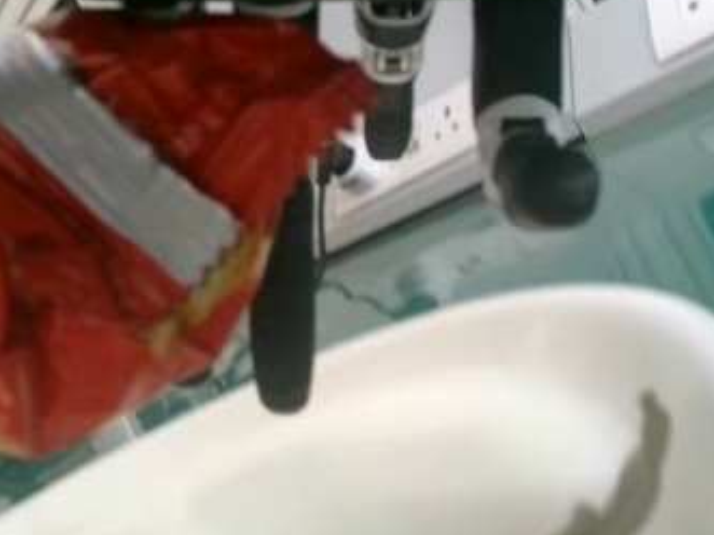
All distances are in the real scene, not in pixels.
### Pixel (624,26) and pixel (594,1): distance? Tell me briefly.
The distance is about 6.4 centimeters.

### What's the distance to pixel (635,93) from the camera position? Tell me briefly.
Its depth is about 58.1 centimeters.

### what depth is pixel (454,266) at
Tell me briefly.
Roughly 59.0 centimeters.

### Report the depth value at pixel (624,26). Tell me briefly.
Depth: 61.7 centimeters.

### Give me the range from the camera to pixel (594,1). Tell me briefly.
Pixel (594,1) sits about 66.7 centimeters away.

